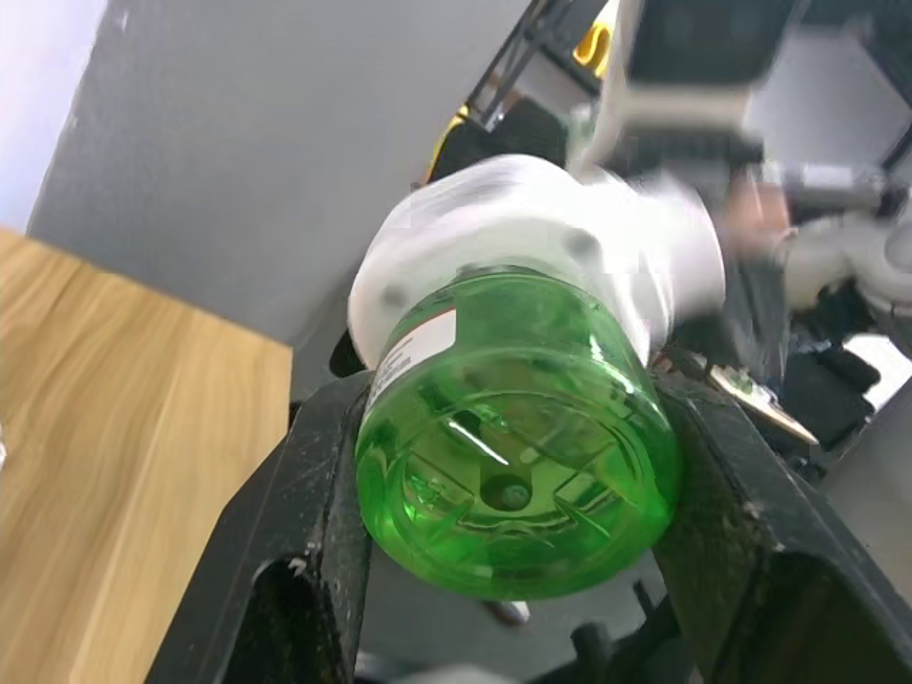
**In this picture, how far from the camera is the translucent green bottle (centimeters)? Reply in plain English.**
The z-distance from the camera to the translucent green bottle is 7.1 cm.

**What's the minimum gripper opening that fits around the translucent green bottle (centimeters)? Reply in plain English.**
The real-world width of the translucent green bottle is close to 4.0 cm.

